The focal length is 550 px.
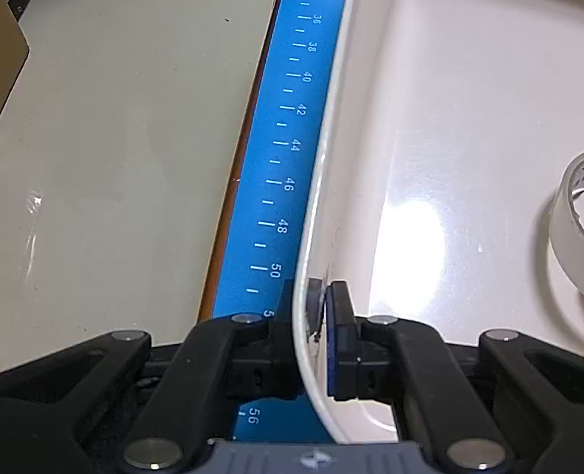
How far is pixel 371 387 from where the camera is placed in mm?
101

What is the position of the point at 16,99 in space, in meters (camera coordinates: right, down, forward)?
(-0.453, -0.211, 0.801)

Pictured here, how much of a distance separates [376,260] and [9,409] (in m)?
0.170

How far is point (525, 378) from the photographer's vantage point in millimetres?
76

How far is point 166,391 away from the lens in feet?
0.251

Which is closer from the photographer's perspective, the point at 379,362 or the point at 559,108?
the point at 379,362

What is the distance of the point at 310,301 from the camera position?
0.108 m

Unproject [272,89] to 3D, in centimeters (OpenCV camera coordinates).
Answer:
(-1.0, -6.9, 25.1)

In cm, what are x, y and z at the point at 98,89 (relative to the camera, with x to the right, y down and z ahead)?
(-30.6, -22.3, 80.5)

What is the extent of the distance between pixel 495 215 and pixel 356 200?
6.2 cm

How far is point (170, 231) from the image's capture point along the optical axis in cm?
72.0

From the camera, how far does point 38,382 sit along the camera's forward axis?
0.076 metres

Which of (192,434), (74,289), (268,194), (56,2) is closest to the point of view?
(192,434)

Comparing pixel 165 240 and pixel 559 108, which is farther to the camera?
pixel 165 240

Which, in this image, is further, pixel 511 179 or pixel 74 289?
pixel 74 289

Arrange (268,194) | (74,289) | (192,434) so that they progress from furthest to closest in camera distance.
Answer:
(74,289)
(268,194)
(192,434)

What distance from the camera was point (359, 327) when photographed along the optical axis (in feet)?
0.365

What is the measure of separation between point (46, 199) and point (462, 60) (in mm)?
650

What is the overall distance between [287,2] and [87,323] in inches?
21.07

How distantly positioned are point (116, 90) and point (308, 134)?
653 mm

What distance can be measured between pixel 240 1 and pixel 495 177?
759 millimetres

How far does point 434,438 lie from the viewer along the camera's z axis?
0.208ft

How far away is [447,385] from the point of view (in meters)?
0.079
